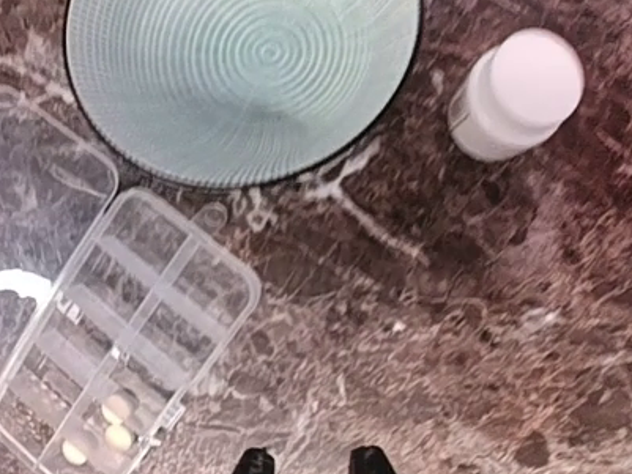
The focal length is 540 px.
**Find the depth of the spot at column 330, row 248.**
about 8.0 inches

**Give the depth of the spot at column 601, row 251 relative to the camera.**
about 7.7 inches

**So how far away from us is the spot at column 624, row 333 in this picture?**
about 7.7 inches

**Looking at this photo, what's the depth of the spot at column 503, row 470?**
about 7.8 inches

